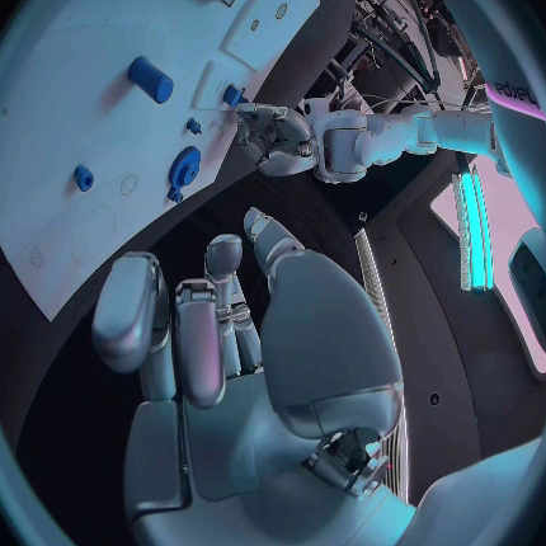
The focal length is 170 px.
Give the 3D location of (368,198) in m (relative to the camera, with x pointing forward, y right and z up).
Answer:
(2.365, 1.517, 0.939)

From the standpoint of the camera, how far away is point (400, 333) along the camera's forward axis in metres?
1.323

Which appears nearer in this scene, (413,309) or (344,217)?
(413,309)

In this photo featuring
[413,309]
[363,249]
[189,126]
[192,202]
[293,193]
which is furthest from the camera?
[363,249]

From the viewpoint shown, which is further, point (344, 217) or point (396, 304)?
point (344, 217)

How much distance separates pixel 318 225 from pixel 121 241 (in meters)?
1.961

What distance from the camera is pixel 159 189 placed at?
0.690 ft

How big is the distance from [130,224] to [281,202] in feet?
4.946

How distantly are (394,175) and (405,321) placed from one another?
1857 millimetres

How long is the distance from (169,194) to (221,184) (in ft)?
0.875

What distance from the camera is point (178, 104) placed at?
0.138 metres

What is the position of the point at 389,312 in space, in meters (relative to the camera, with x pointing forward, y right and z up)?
(1.540, 1.222, -0.336)

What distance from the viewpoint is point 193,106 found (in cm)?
15.8

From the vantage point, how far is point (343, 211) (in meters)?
2.550

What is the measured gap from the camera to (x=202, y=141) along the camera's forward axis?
9.25 inches

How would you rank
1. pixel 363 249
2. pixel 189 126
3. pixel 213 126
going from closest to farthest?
pixel 189 126 < pixel 213 126 < pixel 363 249

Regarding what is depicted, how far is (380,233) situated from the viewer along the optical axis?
7.215 ft

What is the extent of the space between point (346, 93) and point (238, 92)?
1.529 meters

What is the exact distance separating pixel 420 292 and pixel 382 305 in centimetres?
43.7

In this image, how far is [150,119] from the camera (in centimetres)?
11.9

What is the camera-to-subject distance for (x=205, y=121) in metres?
0.203

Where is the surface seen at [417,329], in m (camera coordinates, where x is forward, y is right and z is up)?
(1.193, 1.303, -0.407)

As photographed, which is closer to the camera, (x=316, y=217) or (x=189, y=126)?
(x=189, y=126)
